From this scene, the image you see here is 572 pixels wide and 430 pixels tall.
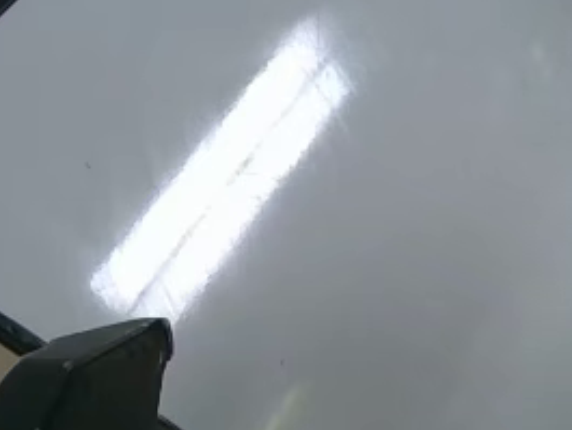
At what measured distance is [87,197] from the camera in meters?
0.168

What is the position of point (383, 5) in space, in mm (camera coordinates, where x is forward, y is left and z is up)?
(207, -24, 50)

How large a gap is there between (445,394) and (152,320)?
9.2cm

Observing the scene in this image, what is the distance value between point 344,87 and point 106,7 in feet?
0.175

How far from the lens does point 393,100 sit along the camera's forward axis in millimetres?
199

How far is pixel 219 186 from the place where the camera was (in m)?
0.178

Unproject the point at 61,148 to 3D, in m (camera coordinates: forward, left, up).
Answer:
(0.169, 0.042, 0.013)

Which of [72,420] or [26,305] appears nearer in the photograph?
[72,420]

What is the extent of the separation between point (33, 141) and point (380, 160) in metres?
0.073

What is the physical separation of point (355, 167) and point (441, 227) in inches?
0.94

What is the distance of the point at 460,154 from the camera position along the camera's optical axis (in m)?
0.200

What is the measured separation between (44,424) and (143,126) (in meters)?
0.113

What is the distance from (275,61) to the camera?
0.192 meters

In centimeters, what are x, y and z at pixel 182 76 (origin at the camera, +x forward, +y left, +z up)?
(18.3, 2.1, 2.9)

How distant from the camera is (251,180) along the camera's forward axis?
0.181 m

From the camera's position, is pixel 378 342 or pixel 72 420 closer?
pixel 72 420

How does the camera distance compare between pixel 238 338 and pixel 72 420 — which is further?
pixel 238 338

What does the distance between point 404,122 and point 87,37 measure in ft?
0.234

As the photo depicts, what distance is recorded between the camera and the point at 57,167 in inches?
6.61

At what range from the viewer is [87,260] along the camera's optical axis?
0.537ft

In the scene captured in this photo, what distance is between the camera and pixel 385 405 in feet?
0.569
